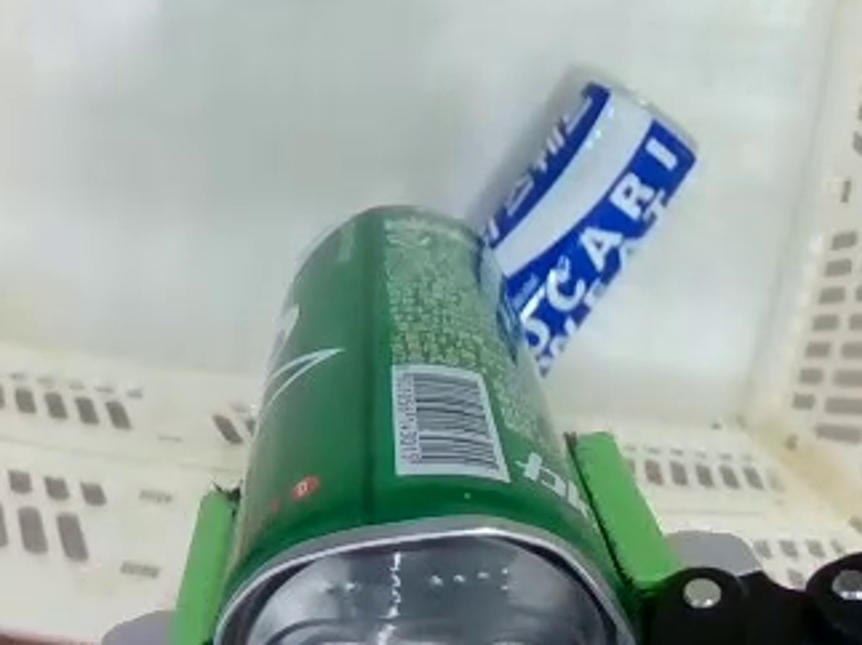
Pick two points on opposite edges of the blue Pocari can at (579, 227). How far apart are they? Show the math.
Physical size ≈ 5.3 cm
Edge pixels: (517, 183), (626, 260)
Size in pixels = sqrt((626 - 517)^2 + (260 - 183)^2) = 133 px
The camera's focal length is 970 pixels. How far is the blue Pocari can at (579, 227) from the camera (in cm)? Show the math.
Depth = focal length * physical size / size in pixels = 970 * 5.3 / 133 = 38.7 cm
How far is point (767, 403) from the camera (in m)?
0.408
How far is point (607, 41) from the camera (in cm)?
38.7
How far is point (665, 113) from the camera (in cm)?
39.5
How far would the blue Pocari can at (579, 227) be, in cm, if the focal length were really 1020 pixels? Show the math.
Depth = focal length * physical size / size in pixels = 1020 * 5.3 / 133 = 40.6 cm
